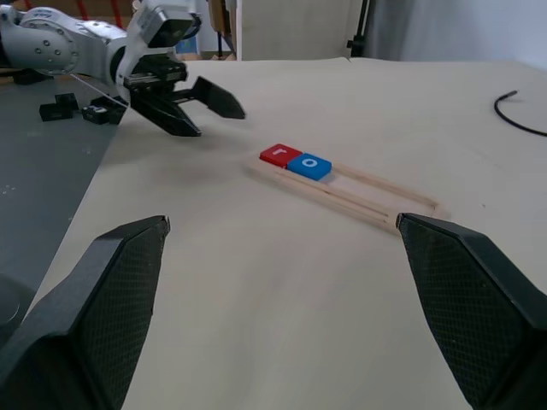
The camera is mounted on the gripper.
Operator: Measured from the camera, is the spot at (236,128) farther than the spot at (366,191)?
Robot: yes
Operator: How far into the scene is the spot at (326,228), counting from the camera?
Robot: 10.1 inches
Operator: Estimate depth: the spot at (311,227).
Robot: 10.2 inches
Operator: Tell me how far it is between the spot at (311,227) and the spot at (264,166).
Robot: 3.5 inches
